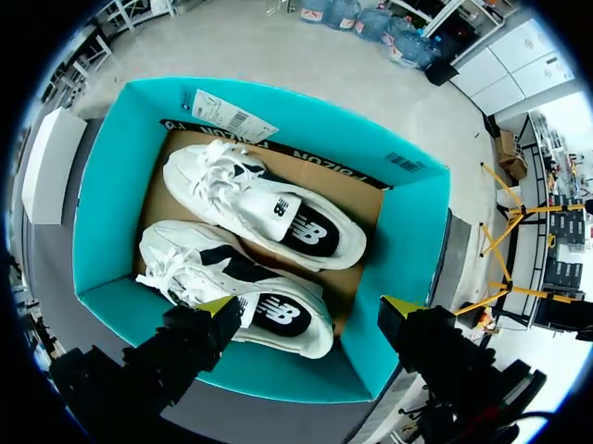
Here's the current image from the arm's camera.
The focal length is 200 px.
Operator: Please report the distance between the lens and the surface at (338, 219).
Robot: 0.212 m
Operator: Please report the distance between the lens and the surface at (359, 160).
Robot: 0.226 m
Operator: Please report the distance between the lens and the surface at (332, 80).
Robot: 1.101 m
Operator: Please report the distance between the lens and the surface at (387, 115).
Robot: 1.171 m
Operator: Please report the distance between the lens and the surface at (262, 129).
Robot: 0.209 m
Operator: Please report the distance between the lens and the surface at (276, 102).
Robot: 0.151 m
